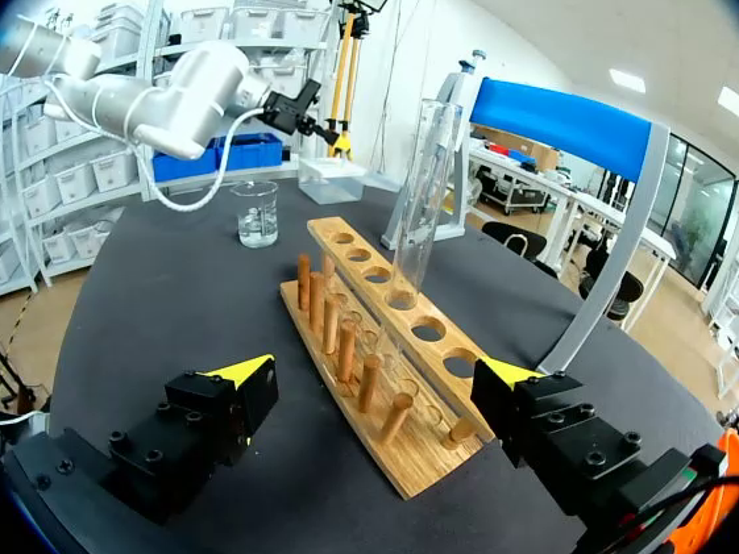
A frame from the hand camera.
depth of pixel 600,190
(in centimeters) 381.7 cm
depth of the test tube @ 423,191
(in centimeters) 13.5 cm
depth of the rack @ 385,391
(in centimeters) 20.1 cm
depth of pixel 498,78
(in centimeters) 267.8 cm
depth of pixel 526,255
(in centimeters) 109.4 cm
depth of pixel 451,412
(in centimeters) 19.0 cm
